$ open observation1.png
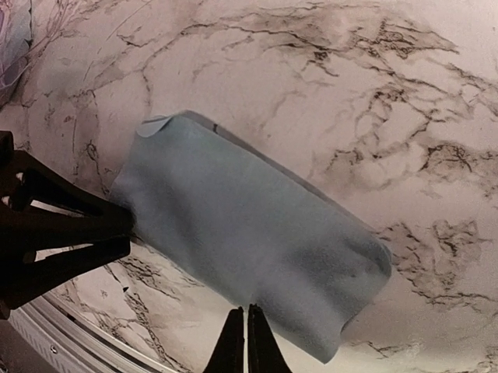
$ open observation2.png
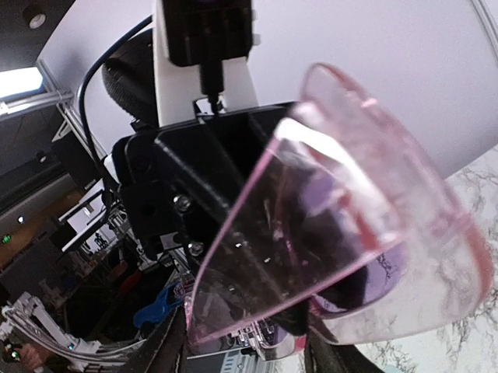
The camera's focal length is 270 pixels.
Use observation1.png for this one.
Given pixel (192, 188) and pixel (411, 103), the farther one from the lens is pixel (192, 188).
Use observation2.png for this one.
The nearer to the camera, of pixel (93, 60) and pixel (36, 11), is pixel (93, 60).
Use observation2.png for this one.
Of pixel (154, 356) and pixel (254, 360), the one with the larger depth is pixel (254, 360).
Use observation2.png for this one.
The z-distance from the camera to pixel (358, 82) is 502 mm.
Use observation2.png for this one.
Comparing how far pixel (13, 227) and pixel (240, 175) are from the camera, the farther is pixel (13, 227).
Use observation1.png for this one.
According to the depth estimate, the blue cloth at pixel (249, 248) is 118 mm from the camera.
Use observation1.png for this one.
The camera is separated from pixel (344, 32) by 99 mm.
